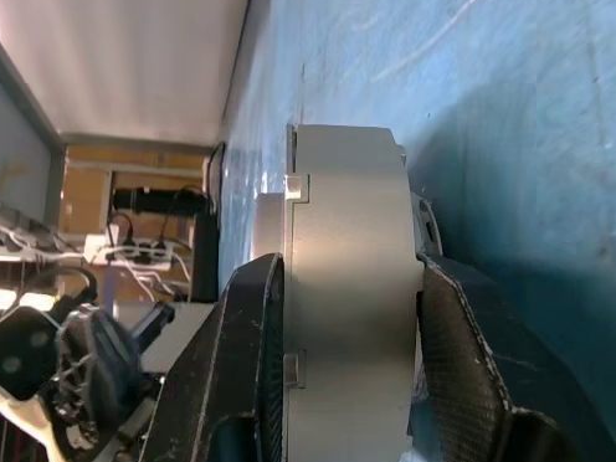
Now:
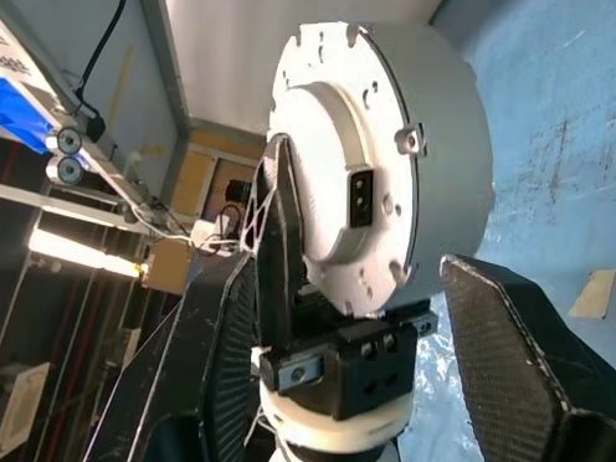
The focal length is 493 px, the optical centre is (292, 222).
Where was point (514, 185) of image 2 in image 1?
hidden
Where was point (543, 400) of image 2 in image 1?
on the gripper
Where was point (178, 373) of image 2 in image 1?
on the gripper
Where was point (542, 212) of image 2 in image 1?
hidden
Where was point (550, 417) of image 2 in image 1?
on the gripper
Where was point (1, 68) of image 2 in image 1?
out of view
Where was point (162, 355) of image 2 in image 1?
on the gripper
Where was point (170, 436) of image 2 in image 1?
on the gripper
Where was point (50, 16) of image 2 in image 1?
out of view
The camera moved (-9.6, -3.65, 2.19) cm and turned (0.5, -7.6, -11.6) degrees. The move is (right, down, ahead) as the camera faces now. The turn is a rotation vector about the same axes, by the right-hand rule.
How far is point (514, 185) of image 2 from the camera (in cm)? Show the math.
In image 1: hidden, so can't triangulate
Estimated depth ≈ 36.5 cm
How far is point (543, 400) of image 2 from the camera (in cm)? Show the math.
In image 1: it moves with the camera, so can't triangulate
Estimated depth ≈ 6.3 cm
